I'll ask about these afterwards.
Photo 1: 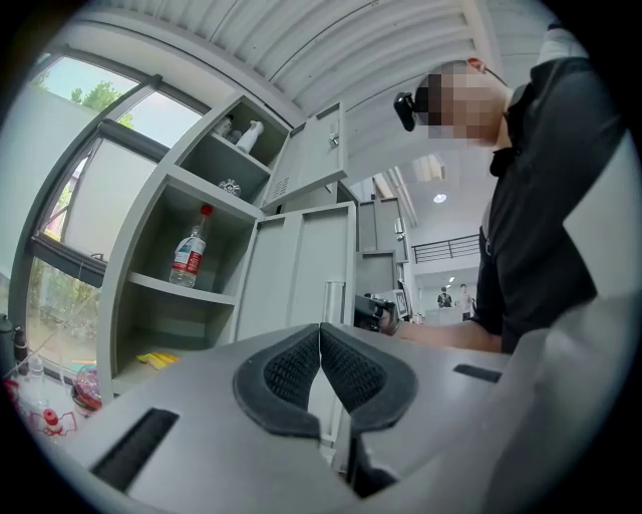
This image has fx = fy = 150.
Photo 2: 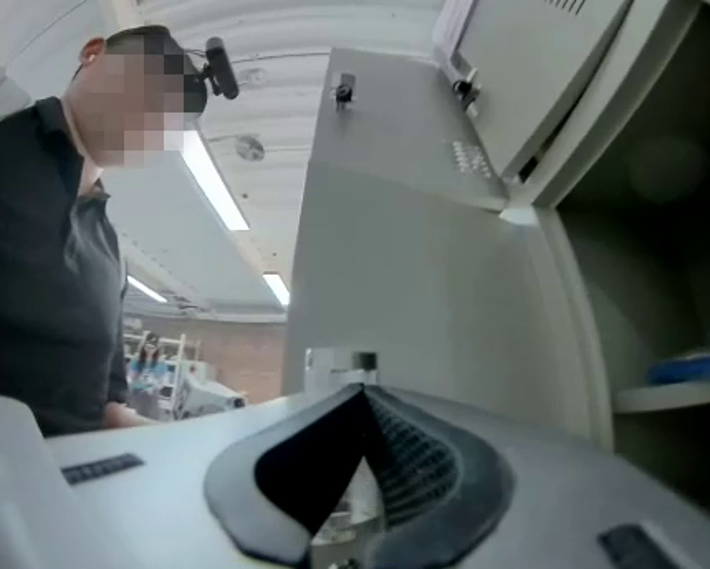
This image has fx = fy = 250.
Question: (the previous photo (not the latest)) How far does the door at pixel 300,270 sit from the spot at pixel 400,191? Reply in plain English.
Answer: They're about 553.1 cm apart.

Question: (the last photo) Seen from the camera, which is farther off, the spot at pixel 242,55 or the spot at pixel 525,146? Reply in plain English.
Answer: That would be the spot at pixel 242,55.

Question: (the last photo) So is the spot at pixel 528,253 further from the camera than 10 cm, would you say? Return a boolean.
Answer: True

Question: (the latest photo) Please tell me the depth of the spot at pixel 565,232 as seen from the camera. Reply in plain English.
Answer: It's about 21.5 cm away.

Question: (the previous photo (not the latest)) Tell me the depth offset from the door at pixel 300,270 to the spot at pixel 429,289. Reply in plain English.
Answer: The spot at pixel 429,289 is farther by 495.1 cm.

